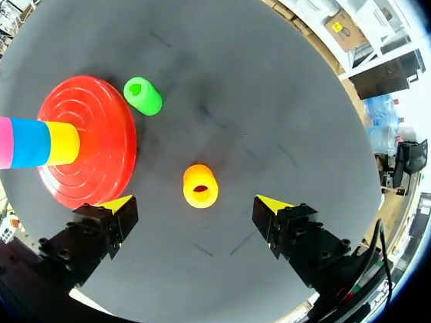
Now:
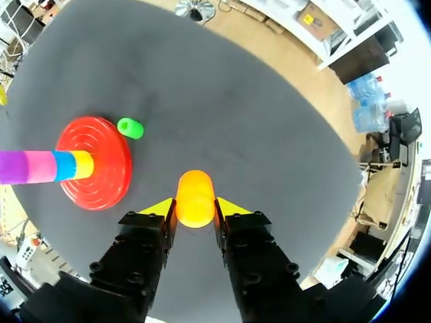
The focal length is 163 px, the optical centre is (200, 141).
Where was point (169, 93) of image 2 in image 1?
[205, 59]
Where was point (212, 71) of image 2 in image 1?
[263, 45]
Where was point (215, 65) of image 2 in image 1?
[267, 39]
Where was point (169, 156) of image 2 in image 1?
[194, 146]
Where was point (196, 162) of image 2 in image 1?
[232, 161]
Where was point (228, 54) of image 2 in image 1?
[282, 31]
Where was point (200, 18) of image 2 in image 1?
hidden
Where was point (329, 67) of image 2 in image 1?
[349, 79]
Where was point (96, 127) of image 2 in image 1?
[92, 91]
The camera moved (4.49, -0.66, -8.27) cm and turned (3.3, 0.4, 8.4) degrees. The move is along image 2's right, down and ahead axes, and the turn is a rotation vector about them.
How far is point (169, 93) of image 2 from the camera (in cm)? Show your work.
Match in image 1: (205, 59)
Lens distortion: too large to triangulate
Estimated depth: about 26.6 cm
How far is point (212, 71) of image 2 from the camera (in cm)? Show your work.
Match in image 1: (263, 45)
Lens distortion: too large to triangulate
Estimated depth: about 27.2 cm
